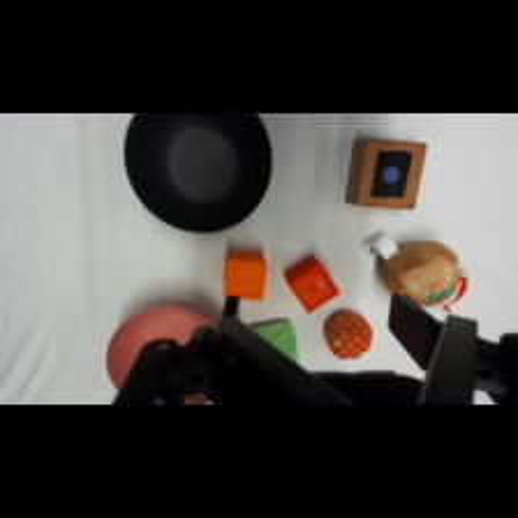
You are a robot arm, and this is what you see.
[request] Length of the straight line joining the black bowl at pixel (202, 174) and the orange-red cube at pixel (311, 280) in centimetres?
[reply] 21.6
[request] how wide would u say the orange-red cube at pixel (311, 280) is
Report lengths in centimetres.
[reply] 5.0
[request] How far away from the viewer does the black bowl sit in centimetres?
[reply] 39.7
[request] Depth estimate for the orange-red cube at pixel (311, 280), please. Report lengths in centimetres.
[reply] 40.0
